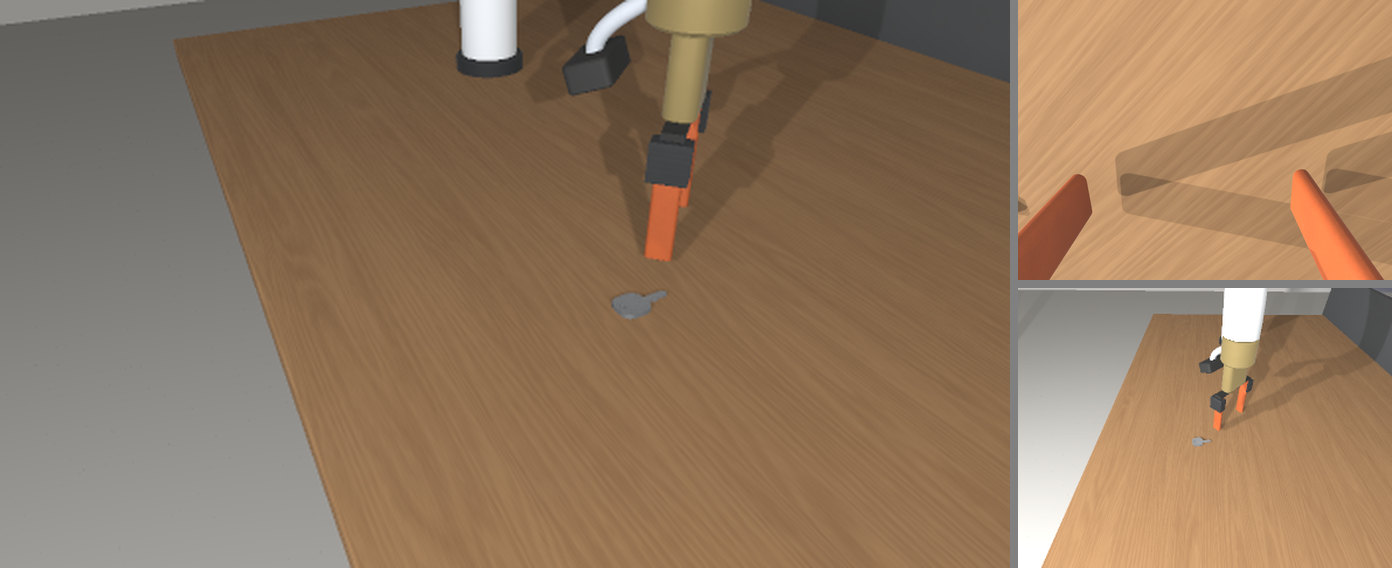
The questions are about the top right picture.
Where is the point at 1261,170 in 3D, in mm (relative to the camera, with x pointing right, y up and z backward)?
(26, -14, -137)

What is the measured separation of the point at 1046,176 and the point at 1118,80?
0.058 metres

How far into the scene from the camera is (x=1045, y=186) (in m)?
0.142

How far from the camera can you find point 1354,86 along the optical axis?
0.124 m

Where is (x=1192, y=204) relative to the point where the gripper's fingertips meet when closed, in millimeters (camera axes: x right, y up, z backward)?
(1, -7, -11)

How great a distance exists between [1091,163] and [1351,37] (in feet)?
0.404

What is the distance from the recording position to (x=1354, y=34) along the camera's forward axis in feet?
0.385

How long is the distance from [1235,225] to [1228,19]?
0.309 feet

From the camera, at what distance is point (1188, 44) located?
0.120 m

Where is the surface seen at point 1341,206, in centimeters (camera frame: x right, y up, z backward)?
(6.5, -3.2, -14.2)

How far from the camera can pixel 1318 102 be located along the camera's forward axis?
126 mm

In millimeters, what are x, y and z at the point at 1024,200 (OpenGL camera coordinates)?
(-86, -29, -144)

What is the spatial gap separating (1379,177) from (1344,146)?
2.4 cm

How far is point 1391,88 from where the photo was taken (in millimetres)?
124

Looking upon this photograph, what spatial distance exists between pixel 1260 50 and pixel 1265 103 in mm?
22

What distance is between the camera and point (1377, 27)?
116 millimetres

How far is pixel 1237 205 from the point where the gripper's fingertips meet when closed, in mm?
26

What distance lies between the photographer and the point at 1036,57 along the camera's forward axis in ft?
0.404

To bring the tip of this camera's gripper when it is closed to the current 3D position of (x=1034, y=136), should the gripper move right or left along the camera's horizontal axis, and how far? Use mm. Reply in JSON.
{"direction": "left", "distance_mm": 69}

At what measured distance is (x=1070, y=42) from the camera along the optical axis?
0.397ft

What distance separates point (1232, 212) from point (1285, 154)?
38mm
